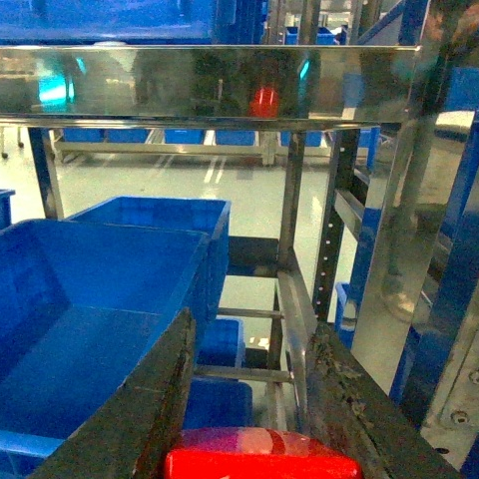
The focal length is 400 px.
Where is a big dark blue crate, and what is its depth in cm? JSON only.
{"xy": [30, 319], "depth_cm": 67.4}
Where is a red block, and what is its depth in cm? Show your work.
Position in the image: (260, 453)
Edge pixels: (169, 453), (339, 453)
Apparent size = 339 - 169 = 170 px
Real size ~ 3.0 cm
Depth = focal length * real size / apparent size = 400 * 3.0 / 170 = 7.1 cm
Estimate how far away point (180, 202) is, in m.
1.023
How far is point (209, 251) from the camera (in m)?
0.616
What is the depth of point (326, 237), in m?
0.996
